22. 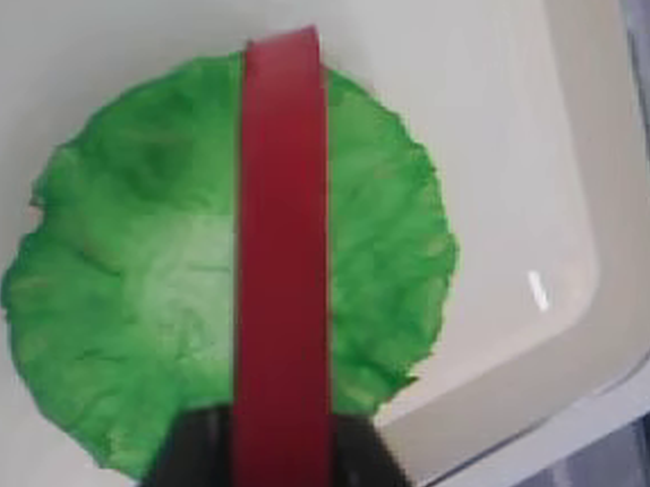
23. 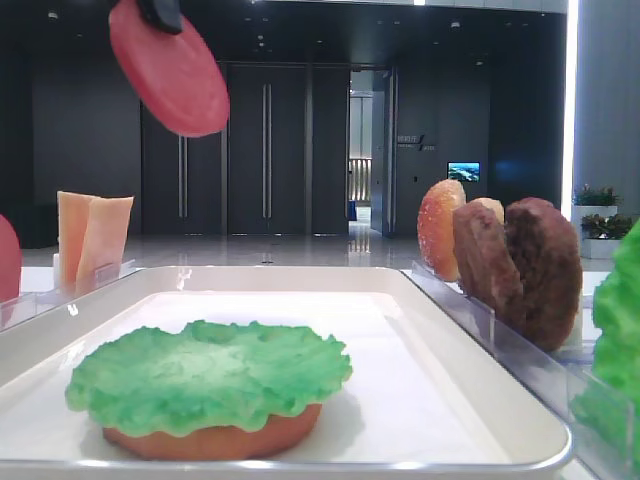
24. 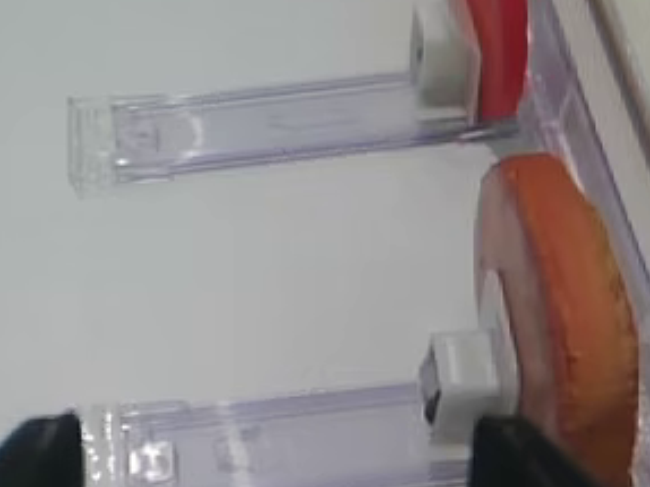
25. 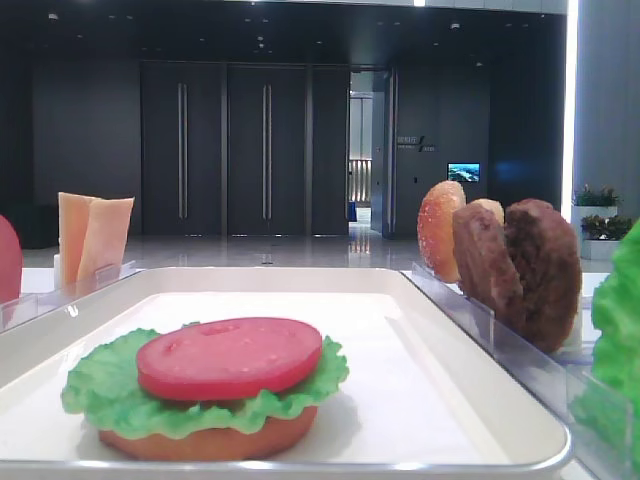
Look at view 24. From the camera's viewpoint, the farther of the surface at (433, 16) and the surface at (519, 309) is the surface at (433, 16).
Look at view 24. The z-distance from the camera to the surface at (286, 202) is 0.386 m.
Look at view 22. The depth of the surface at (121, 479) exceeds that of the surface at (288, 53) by 0.201 m.
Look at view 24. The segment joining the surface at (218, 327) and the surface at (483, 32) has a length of 0.128 m.
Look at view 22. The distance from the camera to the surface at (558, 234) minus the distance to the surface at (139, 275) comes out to 0.076 m.
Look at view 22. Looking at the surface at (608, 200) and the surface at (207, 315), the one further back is the surface at (608, 200).
